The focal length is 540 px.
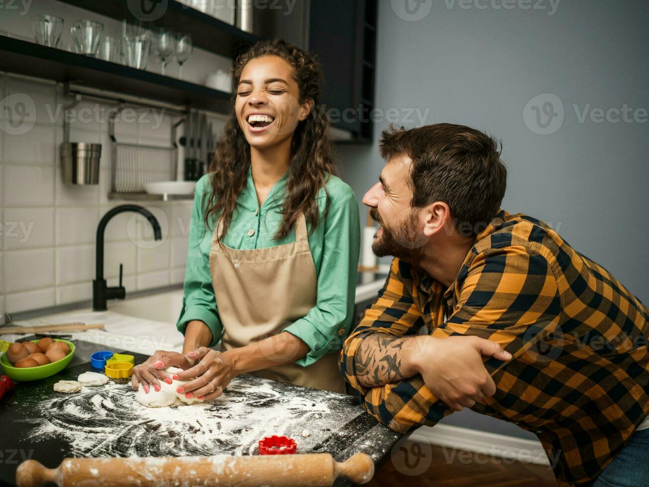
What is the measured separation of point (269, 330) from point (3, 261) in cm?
90

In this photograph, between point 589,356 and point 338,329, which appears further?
point 338,329

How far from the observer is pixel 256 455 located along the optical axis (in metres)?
0.86

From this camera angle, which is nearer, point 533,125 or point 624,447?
point 624,447

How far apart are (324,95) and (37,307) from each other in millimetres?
1541

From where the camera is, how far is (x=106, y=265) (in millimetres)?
2017

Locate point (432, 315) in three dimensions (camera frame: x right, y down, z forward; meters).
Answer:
(0.25, 0.17, 1.28)

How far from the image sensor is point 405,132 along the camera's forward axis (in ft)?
4.01

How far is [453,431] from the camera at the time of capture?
2856 mm

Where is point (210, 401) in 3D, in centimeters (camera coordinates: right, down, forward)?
(-23, 32, 110)

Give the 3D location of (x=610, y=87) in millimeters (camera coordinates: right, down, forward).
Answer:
(1352, -738, 2605)

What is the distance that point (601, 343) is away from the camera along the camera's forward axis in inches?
43.0

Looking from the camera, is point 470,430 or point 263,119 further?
point 470,430

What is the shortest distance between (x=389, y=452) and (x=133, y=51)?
1508 millimetres

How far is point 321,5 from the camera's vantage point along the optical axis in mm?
2582

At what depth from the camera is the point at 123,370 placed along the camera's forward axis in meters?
1.19

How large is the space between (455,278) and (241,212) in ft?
2.00

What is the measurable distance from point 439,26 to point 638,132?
3.67 feet

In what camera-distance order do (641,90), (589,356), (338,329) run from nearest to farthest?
(589,356) → (338,329) → (641,90)

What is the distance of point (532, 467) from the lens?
260cm

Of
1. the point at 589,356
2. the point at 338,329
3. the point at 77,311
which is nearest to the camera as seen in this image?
the point at 589,356

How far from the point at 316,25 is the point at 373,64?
0.60 m

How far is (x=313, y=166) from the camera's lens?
1.49m
